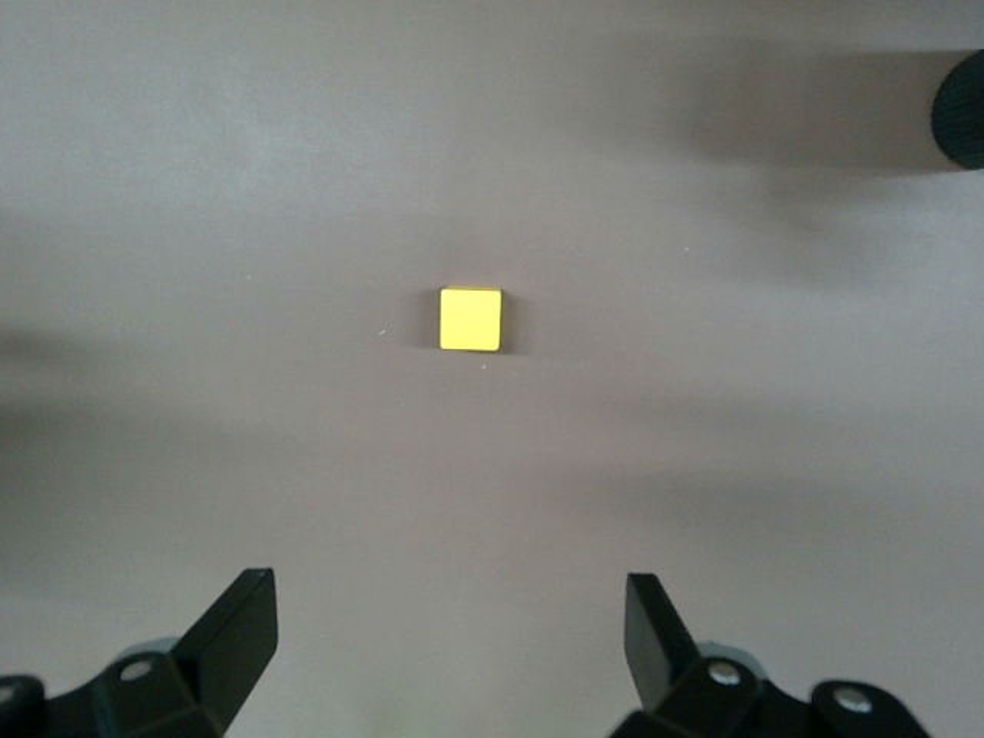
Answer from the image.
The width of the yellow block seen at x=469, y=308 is 0.05m.
